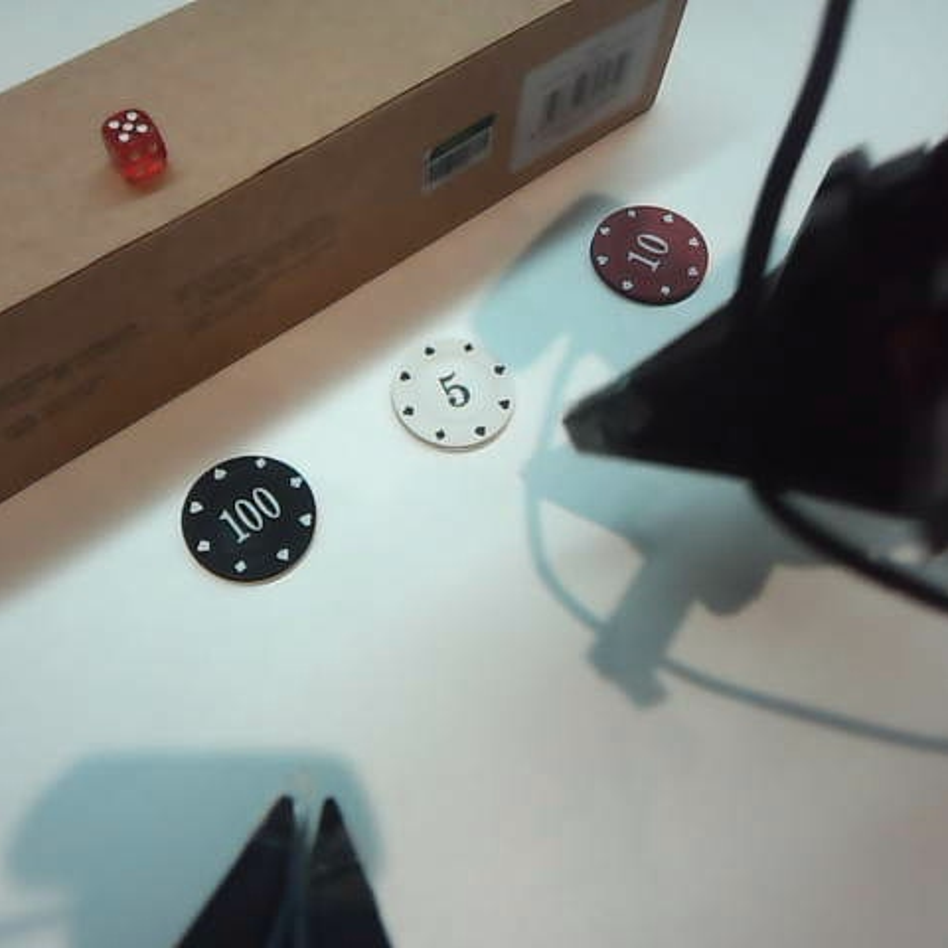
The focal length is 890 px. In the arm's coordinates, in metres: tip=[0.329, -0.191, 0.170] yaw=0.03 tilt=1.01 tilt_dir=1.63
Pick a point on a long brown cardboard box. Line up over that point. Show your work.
Long brown cardboard box: pixel (135, 257)
Going straight down, the gripper lands at: (367, 914)
Offset right in the picture ≈ -0.059 m
Offset up in the picture ≈ 0.140 m
Picture right, in the arm's axes = (cos(yaw), sin(yaw)) = (cos(0.03), sin(0.03)) = (1.000, 0.030)
Picture up, in the arm's axes = (-sin(yaw), cos(yaw)) = (-0.030, 1.000)
Move = offset right × picture right + offset up × picture up = -0.059 × (1.000, 0.030) + 0.140 × (-0.030, 1.000) = (-0.063, 0.138) m
New position = tip + move = (0.329, -0.191) + (-0.063, 0.138) = (0.266, -0.053) m
Distance to move = √((-0.063)² + 0.138²) = 0.152 m
Already lined up (within 0.02 m)? 0.152 ≥ 0.02, so no
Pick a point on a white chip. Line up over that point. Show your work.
White chip: pixel (451, 394)
Going straight down, the gripper lands at: (367, 914)
Offset right in the picture ≈ 0.020 m
Offset up in the picture ≈ 0.144 m
Picture right, in the arm's axes = (cos(yaw), sin(yaw)) = (cos(0.03), sin(0.03)) = (1.000, 0.030)
Picture up, in the arm's axes = (-sin(yaw), cos(yaw)) = (-0.030, 1.000)
Move = offset right × picture right + offset up × picture up = 0.020 × (1.000, 0.030) + 0.144 × (-0.030, 1.000) = (0.016, 0.145) m
New position = tip + move = (0.329, -0.191) + (0.016, 0.145) = (0.345, -0.046) m
Distance to move = √(0.016² + 0.145²) = 0.146 m
Already lined up (within 0.02 m)? 0.146 ≥ 0.02, so no
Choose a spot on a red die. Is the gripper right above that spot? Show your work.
Red die: pixel (135, 145)
Going straight down, the gripper lands at: (367, 914)
Offset right in the picture ≈ -0.058 m
Offset up in the picture ≈ 0.160 m
Picture right, in the arm's axes = (cos(yaw), sin(yaw)) = (cos(0.03), sin(0.03)) = (1.000, 0.030)
Picture up, in the arm's axes = (-sin(yaw), cos(yaw)) = (-0.030, 1.000)
Move = offset right × picture right + offset up × picture up = -0.058 × (1.000, 0.030) + 0.160 × (-0.030, 1.000) = (-0.063, 0.158) m
New position = tip + move = (0.329, -0.191) + (-0.063, 0.158) = (0.266, -0.033) m
Distance to move = √((-0.063)² + 0.158²) = 0.170 m
Lined up (within 0.02 m)? 0.170 ≥ 0.02, so no
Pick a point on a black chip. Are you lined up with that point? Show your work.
Black chip: pixel (251, 518)
Going straight down, the gripper lands at: (367, 914)
Offset right in the picture ≈ -0.037 m
Offset up in the picture ≈ 0.100 m
Picture right, in the arm's axes = (cos(yaw), sin(yaw)) = (cos(0.03), sin(0.03)) = (1.000, 0.030)
Picture up, in the arm's axes = (-sin(yaw), cos(yaw)) = (-0.030, 1.000)
Move = offset right × picture right + offset up × picture up = -0.037 × (1.000, 0.030) + 0.100 × (-0.030, 1.000) = (-0.040, 0.099) m
New position = tip + move = (0.329, -0.191) + (-0.040, 0.099) = (0.289, -0.092) m
Distance to move = √((-0.040)² + 0.099²) = 0.107 m
Lined up (within 0.02 m)? 0.107 ≥ 0.02, so no
